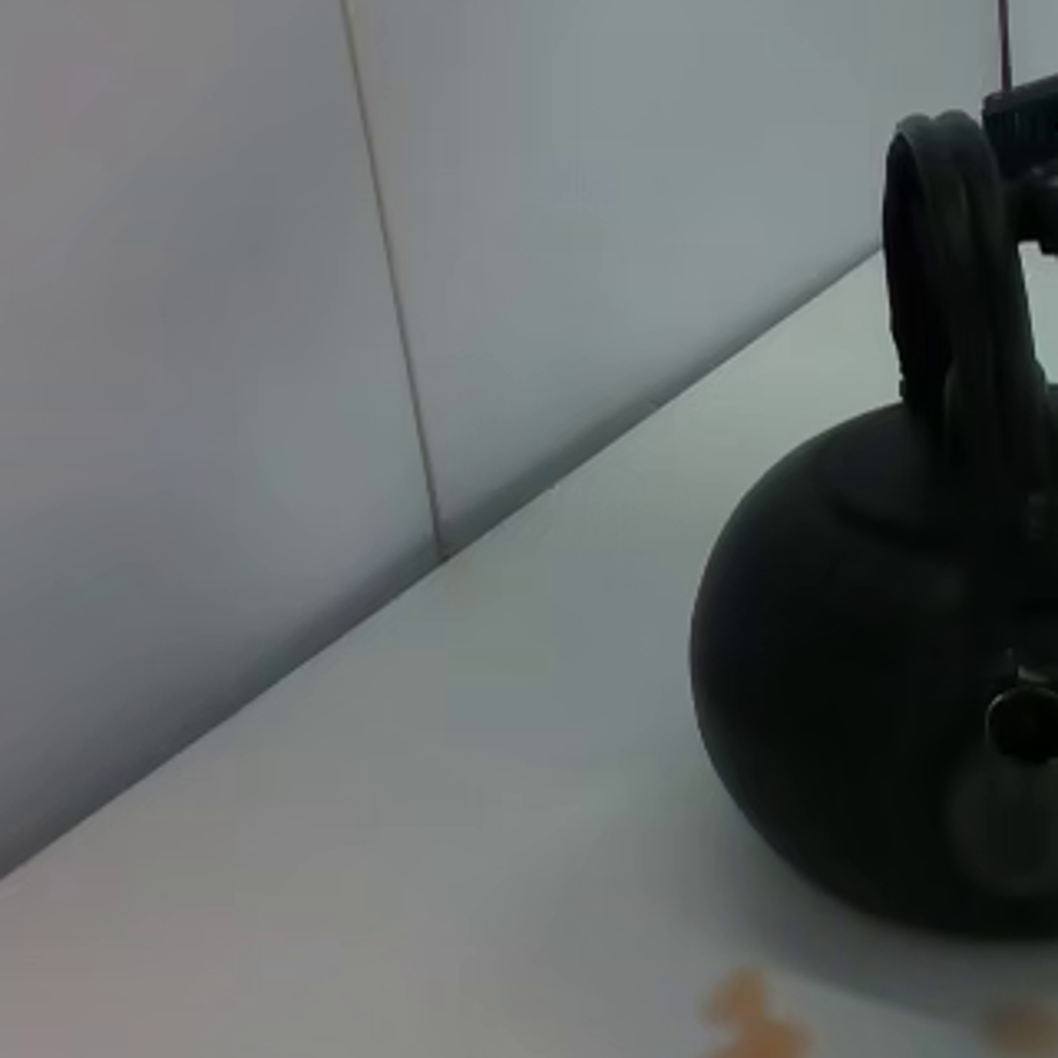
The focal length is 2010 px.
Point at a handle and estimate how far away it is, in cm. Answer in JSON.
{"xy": [957, 295], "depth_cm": 36.5}
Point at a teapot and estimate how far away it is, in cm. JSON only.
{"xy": [1016, 626], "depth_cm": 36.7}
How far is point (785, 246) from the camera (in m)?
0.77
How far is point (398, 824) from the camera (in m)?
0.47
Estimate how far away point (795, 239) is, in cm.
77.7
